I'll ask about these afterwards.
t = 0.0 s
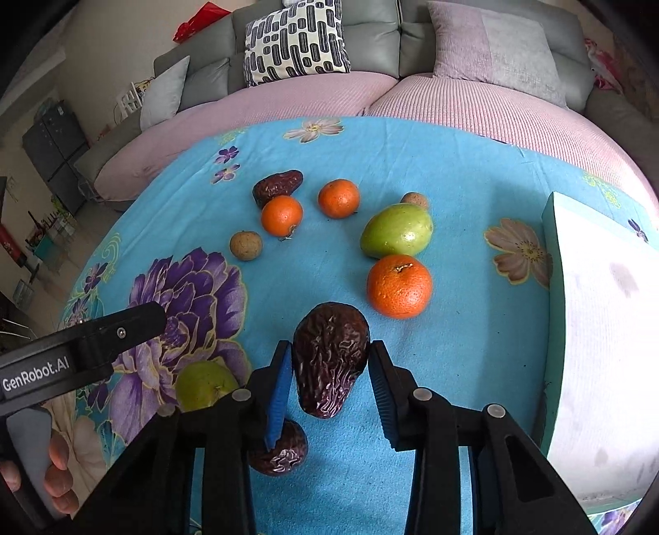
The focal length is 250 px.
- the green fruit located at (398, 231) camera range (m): 0.158
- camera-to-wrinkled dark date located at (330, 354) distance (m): 0.104
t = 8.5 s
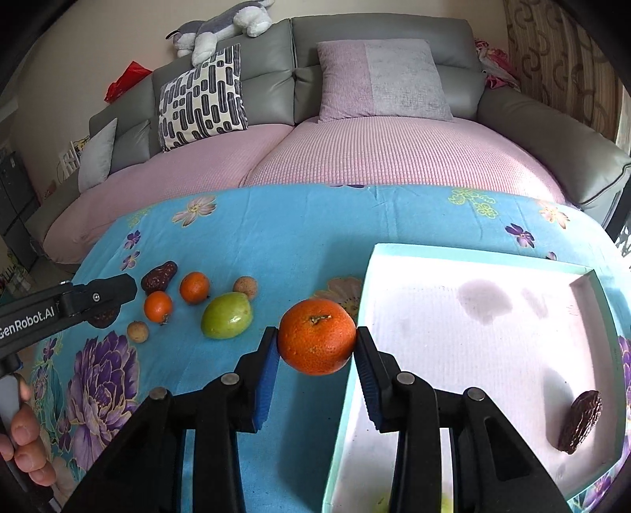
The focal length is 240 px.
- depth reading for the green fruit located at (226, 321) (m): 0.193
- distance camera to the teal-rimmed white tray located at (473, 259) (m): 0.192
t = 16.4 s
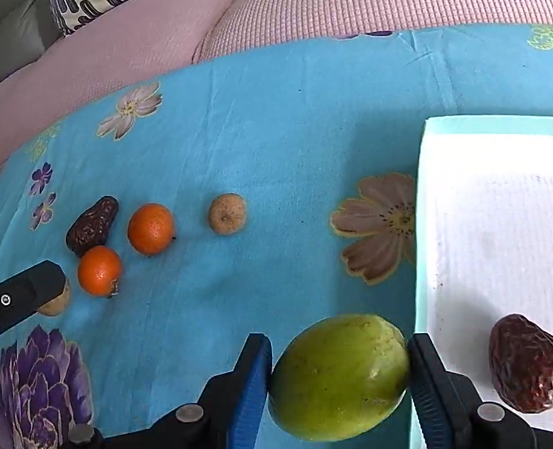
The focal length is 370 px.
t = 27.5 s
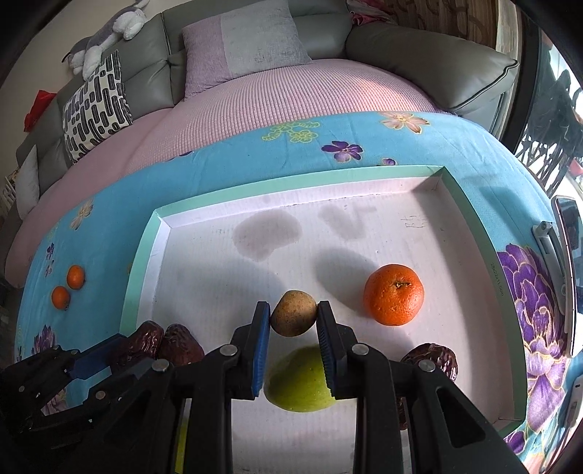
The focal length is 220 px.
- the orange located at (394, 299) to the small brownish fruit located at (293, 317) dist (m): 0.058
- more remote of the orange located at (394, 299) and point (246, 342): orange located at (394, 299)
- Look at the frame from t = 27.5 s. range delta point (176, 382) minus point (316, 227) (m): -0.123
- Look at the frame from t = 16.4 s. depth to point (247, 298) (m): 0.208
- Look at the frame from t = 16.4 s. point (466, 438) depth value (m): 0.062
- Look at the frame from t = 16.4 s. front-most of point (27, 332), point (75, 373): point (75, 373)
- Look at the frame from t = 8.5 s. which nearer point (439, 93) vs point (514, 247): point (514, 247)
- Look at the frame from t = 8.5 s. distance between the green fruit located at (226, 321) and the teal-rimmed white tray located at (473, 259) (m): 0.231
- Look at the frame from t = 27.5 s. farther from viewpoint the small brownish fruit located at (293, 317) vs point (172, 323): point (172, 323)
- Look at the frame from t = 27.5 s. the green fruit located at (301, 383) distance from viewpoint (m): 0.098
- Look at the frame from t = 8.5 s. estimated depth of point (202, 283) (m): 0.235
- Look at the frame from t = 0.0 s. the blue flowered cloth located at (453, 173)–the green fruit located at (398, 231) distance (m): 0.129
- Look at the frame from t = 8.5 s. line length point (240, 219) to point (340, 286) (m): 0.182
